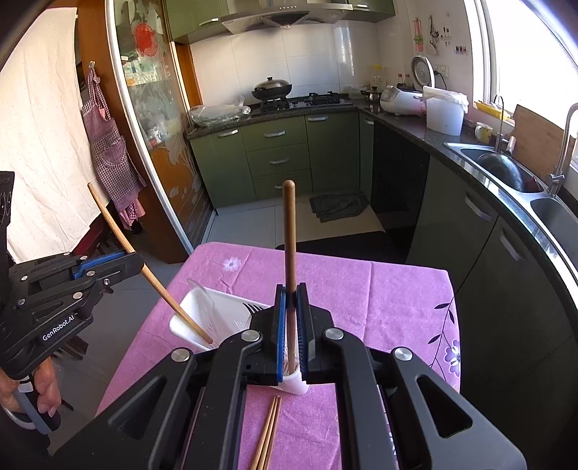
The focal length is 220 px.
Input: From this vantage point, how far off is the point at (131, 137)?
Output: Looks like 868 mm.
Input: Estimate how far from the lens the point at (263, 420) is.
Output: Its depth is about 236 mm.
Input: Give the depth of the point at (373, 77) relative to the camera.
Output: About 1568 mm from the camera.
